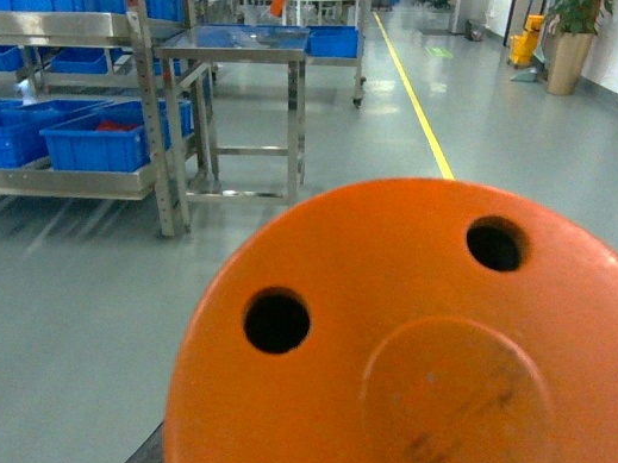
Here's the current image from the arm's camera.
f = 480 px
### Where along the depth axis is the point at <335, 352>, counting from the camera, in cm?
7.2

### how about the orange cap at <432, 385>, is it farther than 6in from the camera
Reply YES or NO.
NO

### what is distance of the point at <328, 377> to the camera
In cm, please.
7.0

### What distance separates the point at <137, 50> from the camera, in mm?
1667

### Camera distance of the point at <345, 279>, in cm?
7.9

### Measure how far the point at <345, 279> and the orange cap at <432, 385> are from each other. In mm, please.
21

